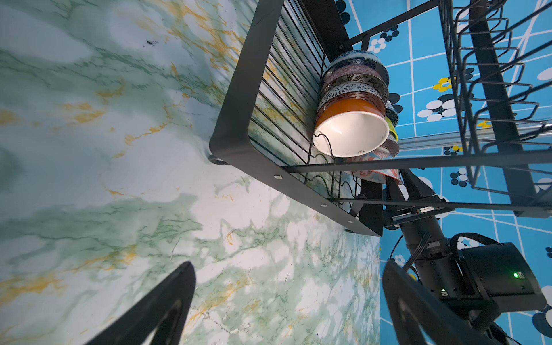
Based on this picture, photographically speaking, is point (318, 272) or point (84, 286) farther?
point (318, 272)

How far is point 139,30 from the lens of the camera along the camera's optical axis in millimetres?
149

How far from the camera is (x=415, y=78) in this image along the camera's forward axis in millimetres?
516

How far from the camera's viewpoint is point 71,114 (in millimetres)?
117

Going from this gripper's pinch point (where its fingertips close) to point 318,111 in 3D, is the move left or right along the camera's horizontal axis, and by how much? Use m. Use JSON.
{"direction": "right", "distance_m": 0.056}

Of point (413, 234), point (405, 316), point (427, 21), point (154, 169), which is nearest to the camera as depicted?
point (405, 316)

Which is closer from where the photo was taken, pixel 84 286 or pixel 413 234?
pixel 84 286

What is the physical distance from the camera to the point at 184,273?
8.8 centimetres

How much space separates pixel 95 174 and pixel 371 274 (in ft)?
2.257

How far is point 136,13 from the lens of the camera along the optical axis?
14.8 centimetres

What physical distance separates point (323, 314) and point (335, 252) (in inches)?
4.07

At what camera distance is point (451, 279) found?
0.918 feet

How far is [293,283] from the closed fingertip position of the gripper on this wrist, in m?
0.221

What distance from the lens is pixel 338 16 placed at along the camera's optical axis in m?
0.317

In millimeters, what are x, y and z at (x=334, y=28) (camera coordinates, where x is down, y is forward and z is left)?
(-217, 335, -85)

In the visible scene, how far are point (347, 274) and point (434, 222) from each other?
0.228 m

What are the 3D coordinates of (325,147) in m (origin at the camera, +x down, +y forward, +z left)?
(-0.028, 0.360, -0.074)

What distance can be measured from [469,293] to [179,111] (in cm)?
42.3

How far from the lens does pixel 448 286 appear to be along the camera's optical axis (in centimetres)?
28.0

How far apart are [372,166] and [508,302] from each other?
311 mm

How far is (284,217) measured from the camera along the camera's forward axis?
27.8 cm

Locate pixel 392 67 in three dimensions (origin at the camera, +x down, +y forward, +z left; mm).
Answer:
(-228, 498, -276)

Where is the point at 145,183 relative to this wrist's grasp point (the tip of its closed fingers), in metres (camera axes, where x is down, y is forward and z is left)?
(-0.036, 0.050, 0.105)

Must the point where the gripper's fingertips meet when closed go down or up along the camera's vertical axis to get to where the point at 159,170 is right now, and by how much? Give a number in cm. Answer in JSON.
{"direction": "up", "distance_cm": 4.5}

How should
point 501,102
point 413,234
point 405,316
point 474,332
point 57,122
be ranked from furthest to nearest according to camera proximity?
point 413,234 → point 501,102 → point 57,122 → point 405,316 → point 474,332

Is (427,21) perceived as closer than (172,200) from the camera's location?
No

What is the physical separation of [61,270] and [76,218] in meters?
0.027
